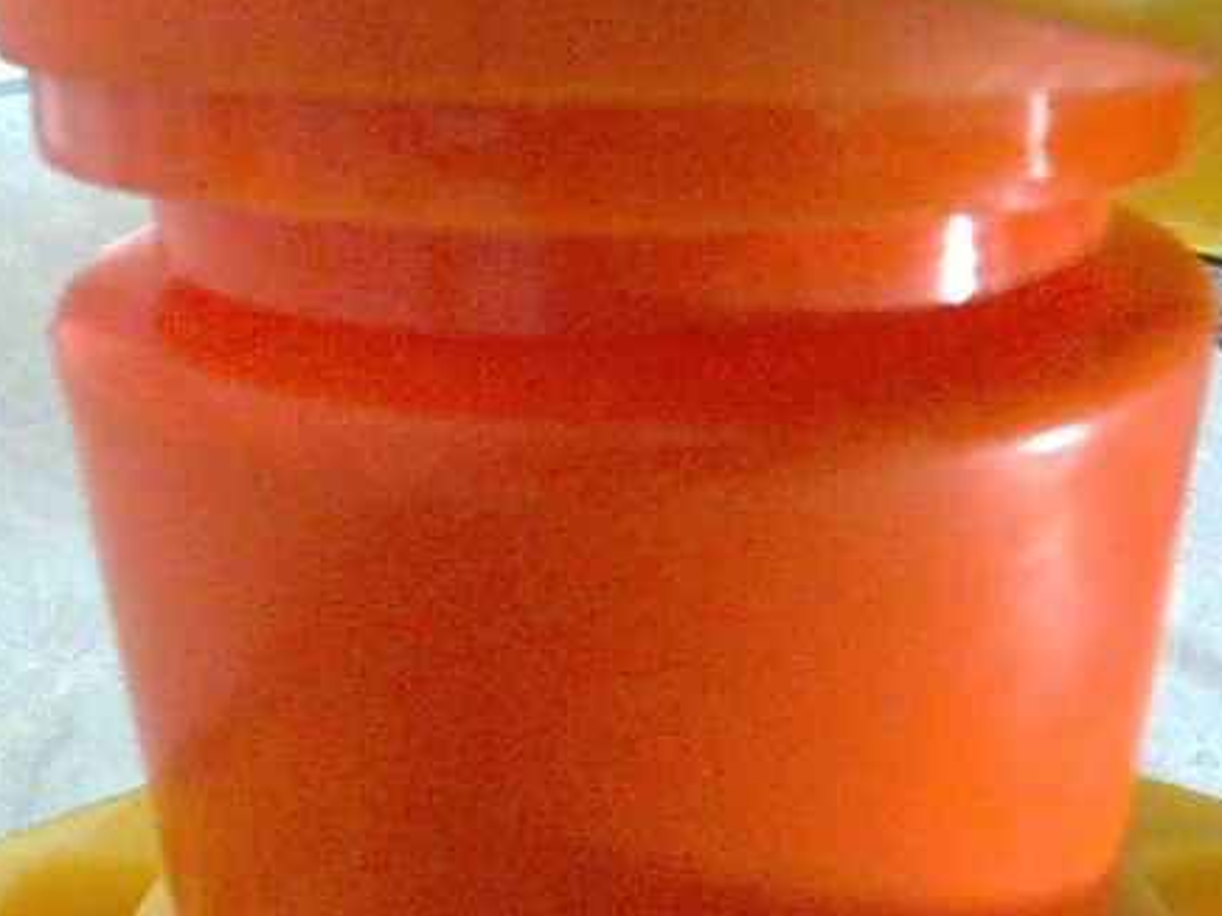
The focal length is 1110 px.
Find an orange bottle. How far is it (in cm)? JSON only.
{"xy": [636, 372], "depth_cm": 4.4}
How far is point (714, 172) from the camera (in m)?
0.042
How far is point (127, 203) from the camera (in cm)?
40.6
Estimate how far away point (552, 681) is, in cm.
4.5
